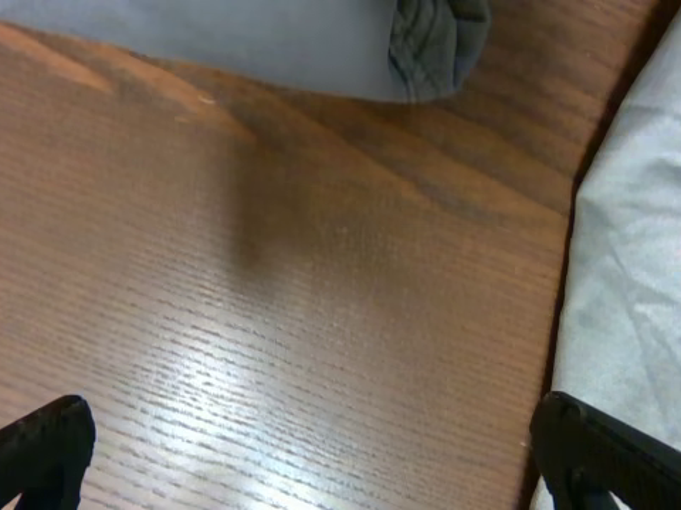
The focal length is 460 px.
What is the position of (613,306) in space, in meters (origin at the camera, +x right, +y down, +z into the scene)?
(0.114, 0.022, 0.199)

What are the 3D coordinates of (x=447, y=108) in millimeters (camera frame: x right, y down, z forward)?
(43, -59, 188)

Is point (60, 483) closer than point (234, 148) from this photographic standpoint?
Yes

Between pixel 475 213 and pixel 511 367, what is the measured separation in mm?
67

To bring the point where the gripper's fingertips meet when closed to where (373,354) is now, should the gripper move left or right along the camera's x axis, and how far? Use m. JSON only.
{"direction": "right", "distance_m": 0.020}

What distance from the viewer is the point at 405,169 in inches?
7.41

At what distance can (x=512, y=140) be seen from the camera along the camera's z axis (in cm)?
19.1

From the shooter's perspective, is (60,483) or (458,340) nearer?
(60,483)

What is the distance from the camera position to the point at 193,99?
0.18 m

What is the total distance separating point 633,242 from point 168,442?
8.35 inches

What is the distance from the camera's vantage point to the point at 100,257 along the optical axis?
0.18 m

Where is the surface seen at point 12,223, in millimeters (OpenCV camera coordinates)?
(-134, -13, 179)

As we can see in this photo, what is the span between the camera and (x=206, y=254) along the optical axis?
0.18 meters

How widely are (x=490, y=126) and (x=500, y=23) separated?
0.04 meters

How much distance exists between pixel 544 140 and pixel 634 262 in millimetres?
64

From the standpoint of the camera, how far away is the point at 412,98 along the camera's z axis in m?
0.16

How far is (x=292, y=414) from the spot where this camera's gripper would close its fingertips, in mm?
105

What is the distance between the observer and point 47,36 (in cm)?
17.4

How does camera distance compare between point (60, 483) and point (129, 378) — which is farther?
point (129, 378)

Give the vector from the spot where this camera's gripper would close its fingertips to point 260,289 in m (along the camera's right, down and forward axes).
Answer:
(-0.027, -0.020, 0.093)

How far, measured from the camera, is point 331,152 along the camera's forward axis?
7.32 inches

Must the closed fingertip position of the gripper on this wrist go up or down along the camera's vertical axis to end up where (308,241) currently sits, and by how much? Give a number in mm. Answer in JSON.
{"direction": "up", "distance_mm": 39}

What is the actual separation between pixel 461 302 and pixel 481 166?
0.185ft

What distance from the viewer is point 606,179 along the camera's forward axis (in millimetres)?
194

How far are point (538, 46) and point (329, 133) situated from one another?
0.09 metres
